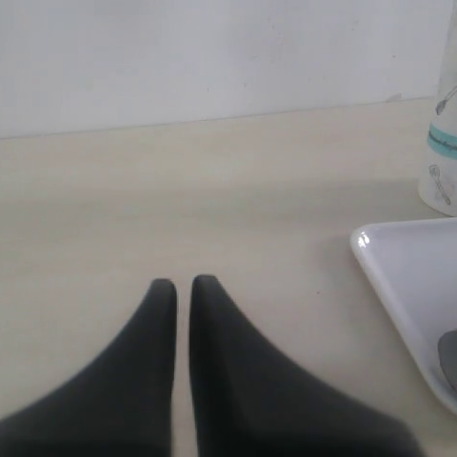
Operator: How big is the sideways gap from the hand to the tray seen at (412,286), and which way? Answer in a sentence.
Robot: The sideways correction needed to align the end effector with the tray seen at (412,286) is 17 centimeters to the right.
Operator: How far forward until the jaws are level with the tray seen at (412,286)? Answer in a sentence.
Robot: Ignoring sideways offset, the tray seen at (412,286) is ahead of the fingertips along the gripper's axis by 21 centimeters.
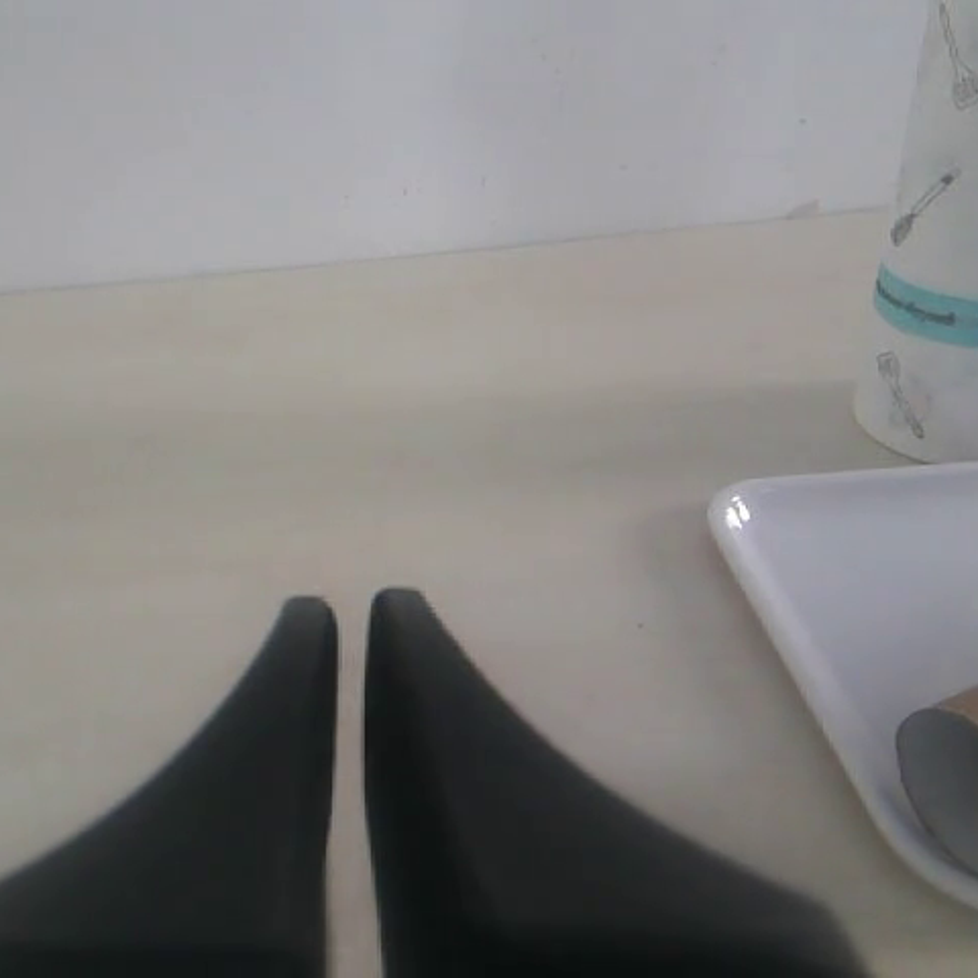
Operator: How big is the sideways gap from the hand to the roll seen at (946,247), and which way? Answer in a sentence.
Robot: The sideways correction needed to align the end effector with the roll seen at (946,247) is 23 centimeters to the right.
Operator: How far forward until the jaws are level with the roll seen at (946,247)? Answer in a sentence.
Robot: Ignoring sideways offset, the roll seen at (946,247) is ahead of the fingertips along the gripper's axis by 30 centimeters.
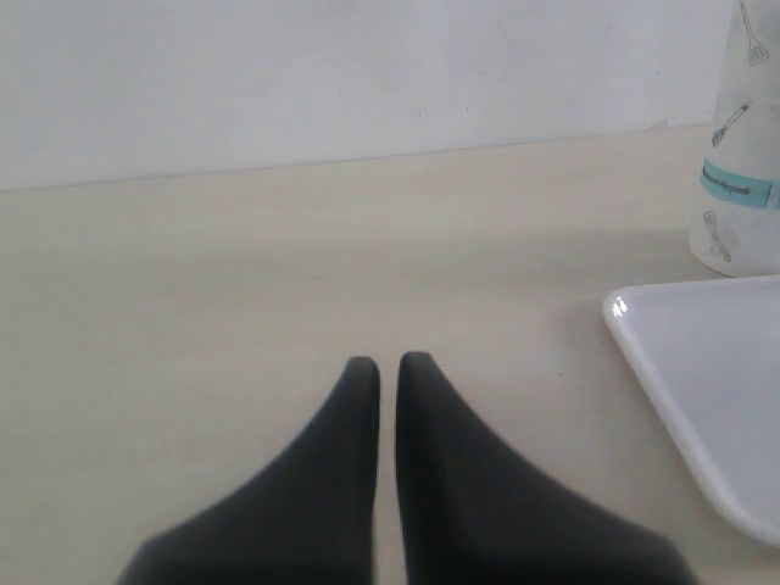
Operator: How big is the sideways gap from the hand to the tray seen at (713,367), and which way? Answer in a sentence.
Robot: The sideways correction needed to align the end effector with the tray seen at (713,367) is 19 centimeters to the right.
Operator: How far forward until the jaws are level with the paper towel roll seen at (746,135)? Answer in a sentence.
Robot: Ignoring sideways offset, the paper towel roll seen at (746,135) is ahead of the fingertips along the gripper's axis by 30 centimeters.
